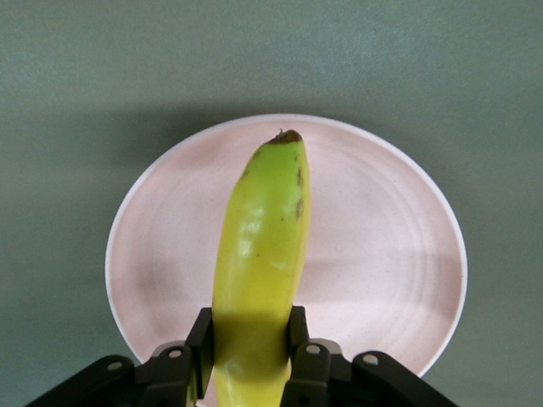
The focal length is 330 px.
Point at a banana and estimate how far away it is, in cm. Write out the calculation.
Position in the image: (260, 258)
Opposite edges: (216, 262), (300, 274)
Span in the image = √((300 - 216)² + (274 - 262)²) = 85 px
Real span ≈ 3.4 cm
Distance = focal length × real span / span in the image = 330 × 3.4 / 85 = 13.2 cm
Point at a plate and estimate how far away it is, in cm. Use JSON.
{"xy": [385, 275], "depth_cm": 19.5}
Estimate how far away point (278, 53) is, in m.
0.165
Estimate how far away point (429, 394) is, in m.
0.092
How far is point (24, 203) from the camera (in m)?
0.197
